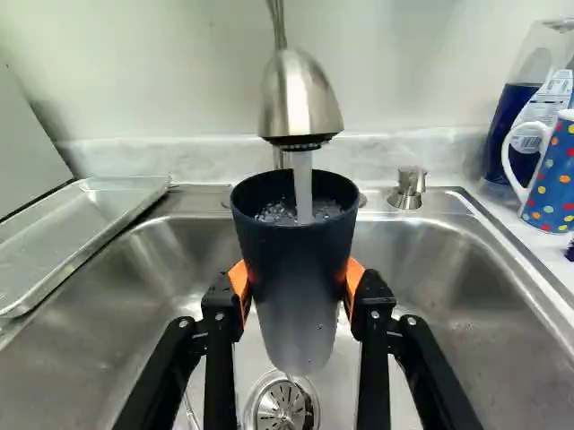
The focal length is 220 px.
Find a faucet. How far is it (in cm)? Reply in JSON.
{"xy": [300, 97], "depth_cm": 11.8}
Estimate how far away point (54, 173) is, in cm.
42.2
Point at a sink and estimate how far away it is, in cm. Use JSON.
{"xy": [430, 270], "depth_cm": 34.7}
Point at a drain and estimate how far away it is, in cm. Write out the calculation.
Pixel: (282, 404)
Edge pixels: (247, 399), (317, 399)
Span in the image = 317 − 247 = 70 px
Physical span ≈ 11.0 cm
Distance from the camera = focal length × physical span / span in the image = 220 × 11.0 / 70 = 34.6 cm
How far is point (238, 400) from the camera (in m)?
0.335
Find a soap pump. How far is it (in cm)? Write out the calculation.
Pixel: (409, 188)
Edge pixels: (402, 208), (412, 166)
Span in the image = √((412 − 402)² + (208 − 166)²) = 43 px
Physical span ≈ 6.6 cm
Distance from the camera = focal length × physical span / span in the image = 220 × 6.6 / 43 = 33.8 cm
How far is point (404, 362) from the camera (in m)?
0.115
